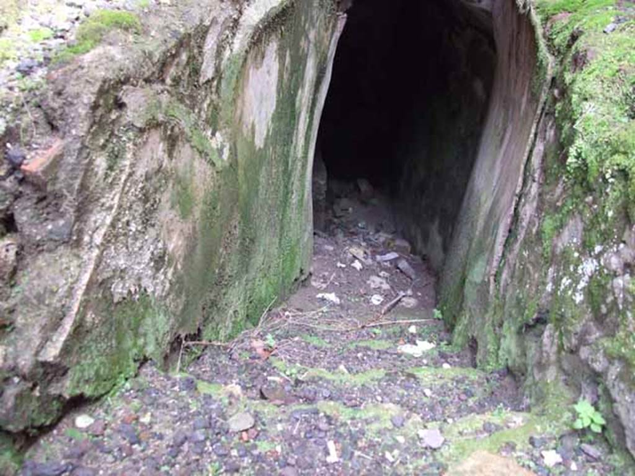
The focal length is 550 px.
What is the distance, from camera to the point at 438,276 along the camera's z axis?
543cm

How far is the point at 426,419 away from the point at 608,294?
0.90 m

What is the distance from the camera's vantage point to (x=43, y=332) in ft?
6.20

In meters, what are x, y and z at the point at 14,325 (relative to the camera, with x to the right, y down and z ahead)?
(-1.03, 0.30, 1.85)

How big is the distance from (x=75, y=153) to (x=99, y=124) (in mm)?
150

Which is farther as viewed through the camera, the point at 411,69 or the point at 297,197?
the point at 411,69

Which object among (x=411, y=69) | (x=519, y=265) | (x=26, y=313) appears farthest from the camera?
(x=411, y=69)

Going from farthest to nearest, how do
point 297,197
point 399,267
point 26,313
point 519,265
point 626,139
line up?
point 399,267, point 297,197, point 519,265, point 626,139, point 26,313

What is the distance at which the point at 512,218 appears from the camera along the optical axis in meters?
3.19

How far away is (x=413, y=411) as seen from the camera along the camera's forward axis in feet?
8.05

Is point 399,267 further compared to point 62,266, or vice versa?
point 399,267

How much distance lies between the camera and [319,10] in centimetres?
424

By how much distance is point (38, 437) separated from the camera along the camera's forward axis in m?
1.89

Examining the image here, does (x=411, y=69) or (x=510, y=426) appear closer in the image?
(x=510, y=426)

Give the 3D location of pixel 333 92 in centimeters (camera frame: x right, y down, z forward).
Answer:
(27, -238, 893)

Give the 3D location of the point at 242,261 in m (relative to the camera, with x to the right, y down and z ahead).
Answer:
(-0.47, 0.15, 3.40)

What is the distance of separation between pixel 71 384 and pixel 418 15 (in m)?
6.95

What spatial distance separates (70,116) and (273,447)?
145cm

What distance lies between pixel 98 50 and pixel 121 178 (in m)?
0.51

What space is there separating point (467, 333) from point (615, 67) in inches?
67.9

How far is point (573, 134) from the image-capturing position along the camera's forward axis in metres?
2.62

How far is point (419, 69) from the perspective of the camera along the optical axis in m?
7.67

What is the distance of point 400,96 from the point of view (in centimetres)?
843
